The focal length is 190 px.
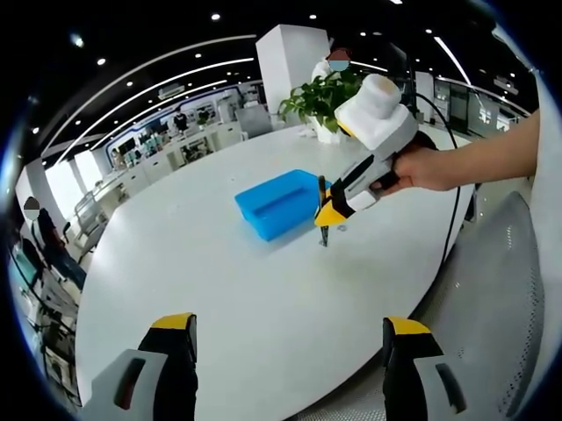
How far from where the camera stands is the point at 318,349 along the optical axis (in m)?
0.18

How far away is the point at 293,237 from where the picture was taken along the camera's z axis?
1.087ft

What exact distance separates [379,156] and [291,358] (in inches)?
9.59

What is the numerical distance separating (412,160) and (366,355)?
22.6 centimetres

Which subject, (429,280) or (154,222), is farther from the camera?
(154,222)

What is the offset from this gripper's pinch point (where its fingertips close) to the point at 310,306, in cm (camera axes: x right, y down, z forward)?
(2.2, 4.7, 11.1)

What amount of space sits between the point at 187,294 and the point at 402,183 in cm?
37.4

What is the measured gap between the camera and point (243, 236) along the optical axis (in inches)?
14.00

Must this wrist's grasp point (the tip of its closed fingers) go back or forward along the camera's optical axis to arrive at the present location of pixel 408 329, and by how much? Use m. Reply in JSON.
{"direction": "back", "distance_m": 0.036}

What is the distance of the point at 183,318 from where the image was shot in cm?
8.4

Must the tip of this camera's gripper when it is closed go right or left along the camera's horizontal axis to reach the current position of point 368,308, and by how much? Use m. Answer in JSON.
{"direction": "right", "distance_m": 0.096}

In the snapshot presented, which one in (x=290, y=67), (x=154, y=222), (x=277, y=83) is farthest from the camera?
(x=277, y=83)

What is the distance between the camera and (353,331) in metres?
0.19

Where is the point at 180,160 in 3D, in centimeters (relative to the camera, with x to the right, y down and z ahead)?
(-243.1, -146.4, 337.2)

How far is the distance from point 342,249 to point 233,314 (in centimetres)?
19.4

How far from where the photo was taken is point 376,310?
20.2cm

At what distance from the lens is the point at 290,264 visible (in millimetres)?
286

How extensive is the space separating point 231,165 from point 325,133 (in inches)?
16.58

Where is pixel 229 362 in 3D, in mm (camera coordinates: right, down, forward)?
(-76, 170, 176)

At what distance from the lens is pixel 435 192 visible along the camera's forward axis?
0.37 metres

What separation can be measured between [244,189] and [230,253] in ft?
0.80

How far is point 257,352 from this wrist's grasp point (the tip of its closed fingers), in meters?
0.13

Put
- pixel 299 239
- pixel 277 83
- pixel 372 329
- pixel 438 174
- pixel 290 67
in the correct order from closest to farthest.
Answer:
pixel 438 174, pixel 372 329, pixel 299 239, pixel 290 67, pixel 277 83

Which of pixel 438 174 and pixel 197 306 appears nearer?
pixel 438 174

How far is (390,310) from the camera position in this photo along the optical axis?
197 mm

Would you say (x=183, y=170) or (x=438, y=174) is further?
(x=183, y=170)

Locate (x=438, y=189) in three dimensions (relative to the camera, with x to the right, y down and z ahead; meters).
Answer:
(0.187, -0.047, 0.177)
